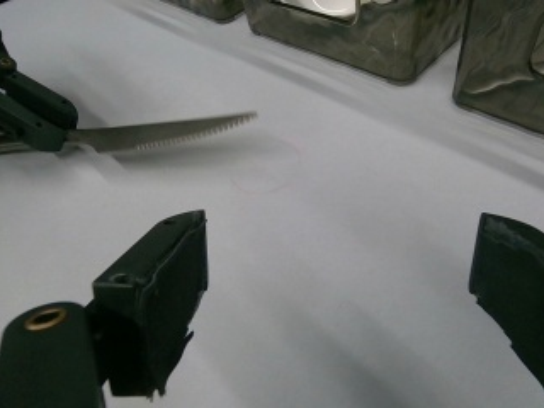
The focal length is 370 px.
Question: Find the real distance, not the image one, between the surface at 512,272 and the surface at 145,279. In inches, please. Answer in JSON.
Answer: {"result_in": 3.0}

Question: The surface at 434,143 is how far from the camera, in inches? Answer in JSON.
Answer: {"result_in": 7.2}

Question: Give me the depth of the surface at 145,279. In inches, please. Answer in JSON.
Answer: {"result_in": 2.6}

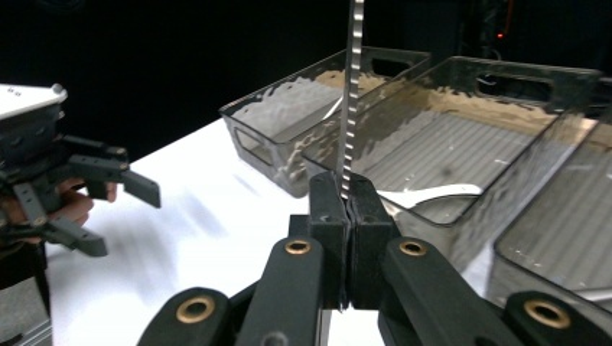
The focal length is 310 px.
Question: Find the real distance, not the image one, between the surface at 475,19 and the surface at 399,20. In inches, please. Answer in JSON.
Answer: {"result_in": 16.7}

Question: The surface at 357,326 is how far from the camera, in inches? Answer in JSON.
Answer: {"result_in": 9.2}

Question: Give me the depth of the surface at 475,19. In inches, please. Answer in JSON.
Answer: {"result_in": 58.1}

